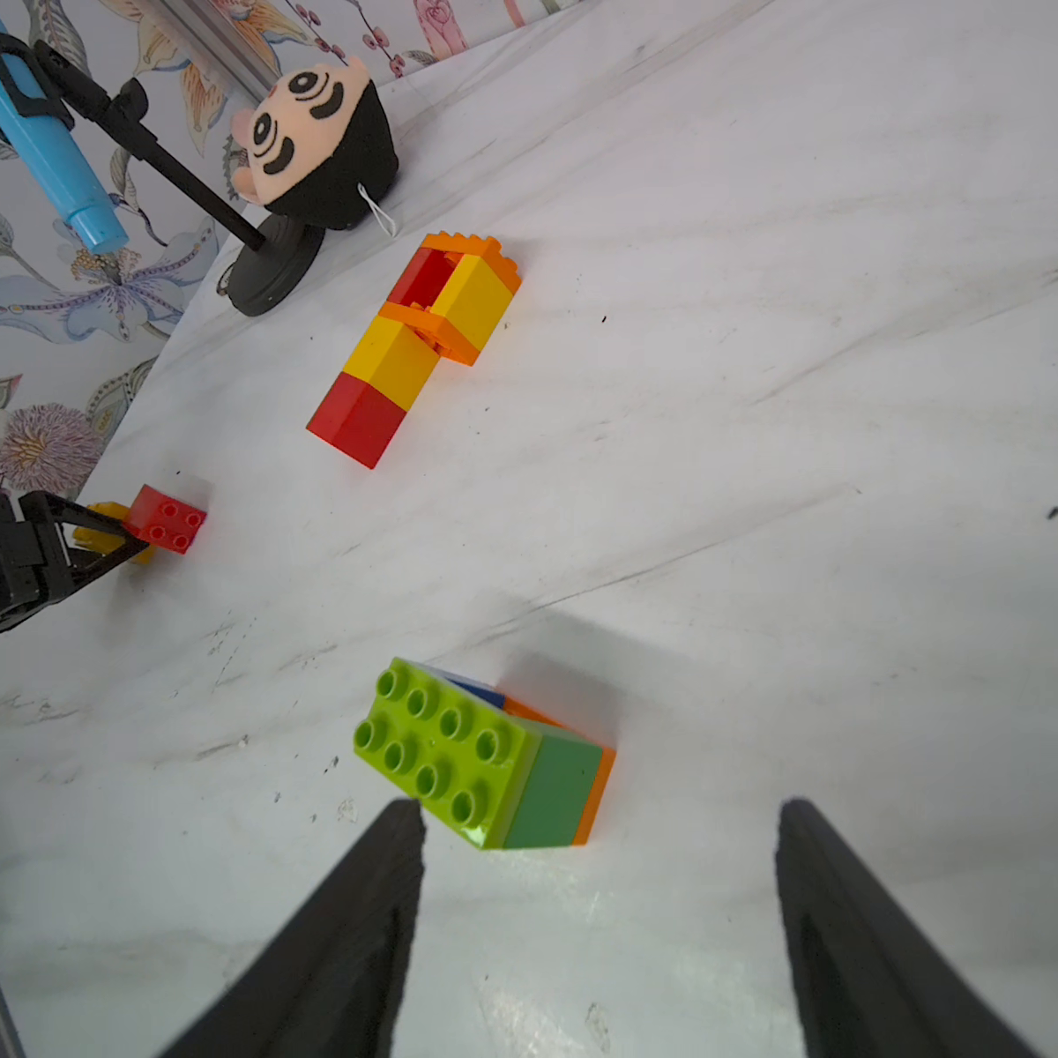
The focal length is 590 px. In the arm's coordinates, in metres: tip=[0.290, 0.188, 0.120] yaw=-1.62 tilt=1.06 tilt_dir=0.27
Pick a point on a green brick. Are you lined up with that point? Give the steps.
Green brick: pixel (566, 762)
Where the gripper would land, going straight down: (773, 856)
Offset right in the picture ≈ -0.055 m
Offset up in the picture ≈ 0.024 m
Picture right, in the arm's axes = (cos(yaw), sin(yaw)) = (cos(-1.62), sin(-1.62)) = (-0.049, -0.999)
Picture up, in the arm's axes = (-sin(yaw), cos(yaw)) = (0.999, -0.049)
Move = offset right × picture right + offset up × picture up = -0.055 × (-0.049, -0.999) + 0.024 × (0.999, -0.049) = (0.027, 0.054) m
Goal = tip + move = (0.290, 0.188) + (0.027, 0.054) = (0.317, 0.242) m
Distance to move = √(0.027² + 0.054²) = 0.060 m
Lined up (within 0.02 m)? 0.060 ≥ 0.02, so no
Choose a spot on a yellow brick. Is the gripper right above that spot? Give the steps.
Yellow brick: pixel (396, 361)
Where the gripper would land, going straight down: (773, 856)
Offset right in the picture ≈ -0.178 m
Offset up in the picture ≈ 0.233 m
Picture right, in the arm's axes = (cos(yaw), sin(yaw)) = (cos(-1.62), sin(-1.62)) = (-0.049, -0.999)
Picture up, in the arm's axes = (-sin(yaw), cos(yaw)) = (0.999, -0.049)
Move = offset right × picture right + offset up × picture up = -0.178 × (-0.049, -0.999) + 0.233 × (0.999, -0.049) = (0.241, 0.166) m
Goal = tip + move = (0.290, 0.188) + (0.241, 0.166) = (0.531, 0.354) m
Distance to move = √(0.241² + 0.166²) = 0.293 m
Lined up (within 0.02 m)? 0.293 ≥ 0.02, so no
